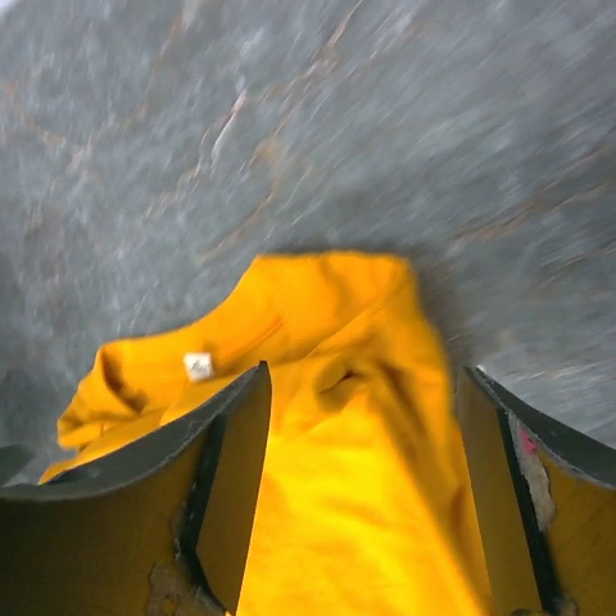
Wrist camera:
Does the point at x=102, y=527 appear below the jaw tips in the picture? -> Yes.
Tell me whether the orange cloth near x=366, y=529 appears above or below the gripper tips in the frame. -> Below.
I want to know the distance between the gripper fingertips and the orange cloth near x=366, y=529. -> 3.0 in.
